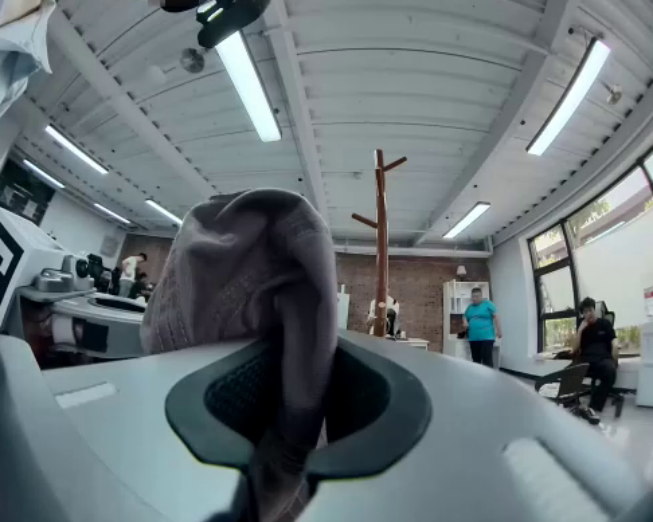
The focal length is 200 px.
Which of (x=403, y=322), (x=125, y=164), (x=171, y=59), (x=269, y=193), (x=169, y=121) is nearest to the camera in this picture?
(x=269, y=193)

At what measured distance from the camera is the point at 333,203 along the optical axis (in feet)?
10.633

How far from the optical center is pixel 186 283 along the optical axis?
0.295ft

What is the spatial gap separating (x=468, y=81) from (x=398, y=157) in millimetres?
1086

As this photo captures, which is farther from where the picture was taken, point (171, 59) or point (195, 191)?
point (195, 191)

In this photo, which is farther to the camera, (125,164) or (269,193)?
(125,164)

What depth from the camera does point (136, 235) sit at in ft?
15.066

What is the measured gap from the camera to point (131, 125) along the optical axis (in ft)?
4.671

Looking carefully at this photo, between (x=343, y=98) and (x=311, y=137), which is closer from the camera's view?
(x=343, y=98)

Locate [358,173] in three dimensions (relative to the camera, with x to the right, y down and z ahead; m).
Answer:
(0.425, -1.109, 2.455)

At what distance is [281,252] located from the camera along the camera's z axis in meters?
0.097

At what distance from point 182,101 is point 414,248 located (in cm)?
452.5

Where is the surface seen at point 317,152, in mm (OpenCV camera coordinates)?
(-81, -1245, 2123)

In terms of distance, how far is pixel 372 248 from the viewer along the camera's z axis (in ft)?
13.959

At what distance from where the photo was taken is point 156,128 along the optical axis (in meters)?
1.650

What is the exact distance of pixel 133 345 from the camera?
0.336 ft

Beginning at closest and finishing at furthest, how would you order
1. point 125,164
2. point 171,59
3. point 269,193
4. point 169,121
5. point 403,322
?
point 269,193, point 171,59, point 169,121, point 125,164, point 403,322

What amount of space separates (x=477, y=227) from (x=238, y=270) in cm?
454.9

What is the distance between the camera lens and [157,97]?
124.6cm

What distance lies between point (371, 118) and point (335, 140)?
0.457 meters

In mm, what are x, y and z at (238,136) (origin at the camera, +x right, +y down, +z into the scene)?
(-984, -1408, 1895)

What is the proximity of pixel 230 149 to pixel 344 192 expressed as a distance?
67.39 inches

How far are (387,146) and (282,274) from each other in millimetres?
2339
